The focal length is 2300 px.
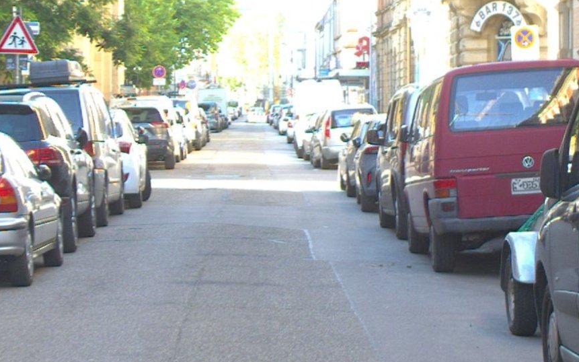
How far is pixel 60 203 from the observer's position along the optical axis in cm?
2088

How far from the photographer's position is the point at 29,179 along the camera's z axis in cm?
1961

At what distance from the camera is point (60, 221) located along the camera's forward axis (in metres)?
20.5

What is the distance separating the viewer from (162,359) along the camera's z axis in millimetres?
13845

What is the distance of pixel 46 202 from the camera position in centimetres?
1986

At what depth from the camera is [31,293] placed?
1909cm

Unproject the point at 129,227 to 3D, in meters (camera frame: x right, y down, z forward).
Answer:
(-2.00, 0.58, 28.78)

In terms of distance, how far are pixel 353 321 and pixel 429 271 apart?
5429 mm

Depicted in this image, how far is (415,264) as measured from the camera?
75.9ft

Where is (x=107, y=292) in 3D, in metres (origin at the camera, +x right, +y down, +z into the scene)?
(-1.49, 0.91, 18.93)

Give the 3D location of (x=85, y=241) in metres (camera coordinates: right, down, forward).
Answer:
(-2.17, 0.65, 24.57)

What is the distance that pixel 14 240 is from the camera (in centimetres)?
1937

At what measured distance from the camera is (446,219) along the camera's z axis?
22.5 m
